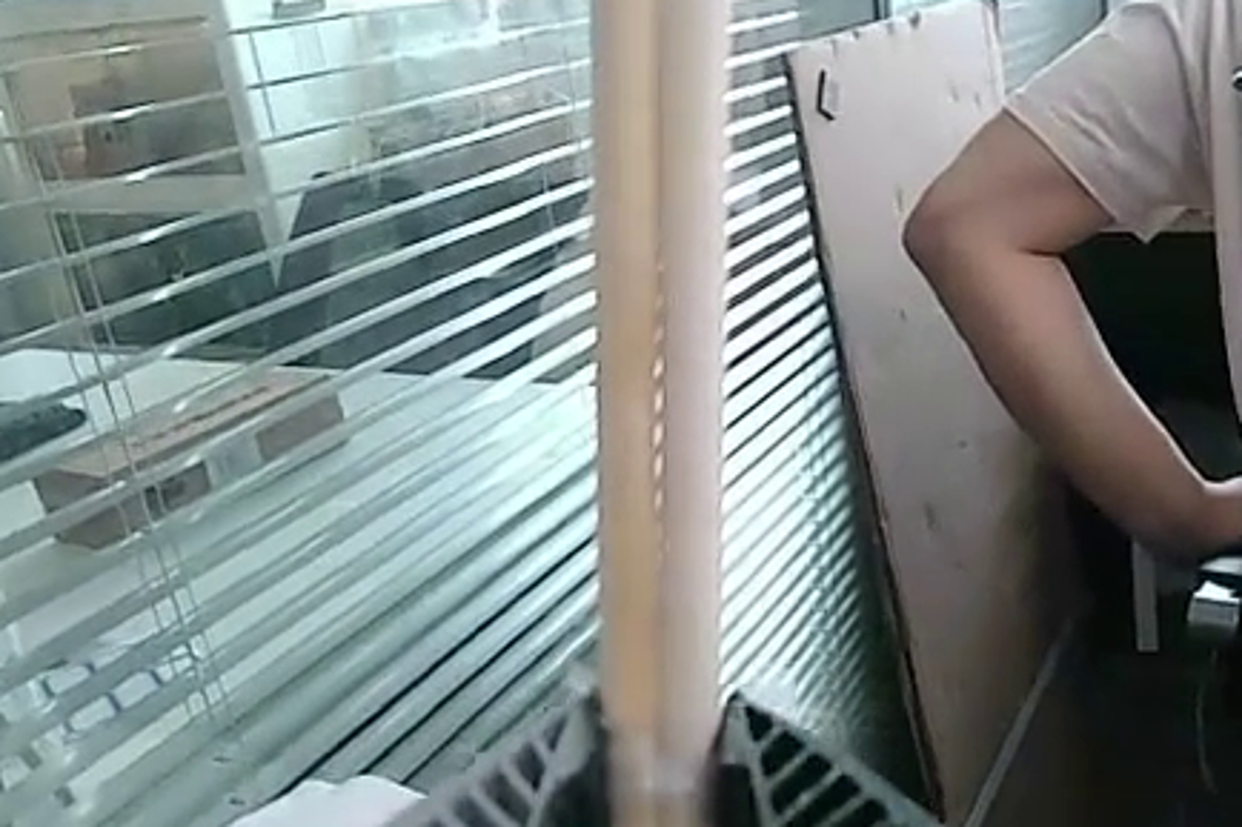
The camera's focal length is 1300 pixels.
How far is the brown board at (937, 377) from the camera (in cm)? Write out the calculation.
True span ≈ 69.9 cm
Edges: (889, 20), (990, 763)
Span in pixels = √((990 - 889)² + (763 - 20)²) = 750 px
Depth = focal length × true span / span in pixels = 1300 × 69.9 / 750 = 121.2 cm
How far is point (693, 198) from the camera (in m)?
0.117
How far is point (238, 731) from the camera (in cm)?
55.9
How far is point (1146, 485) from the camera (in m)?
0.836
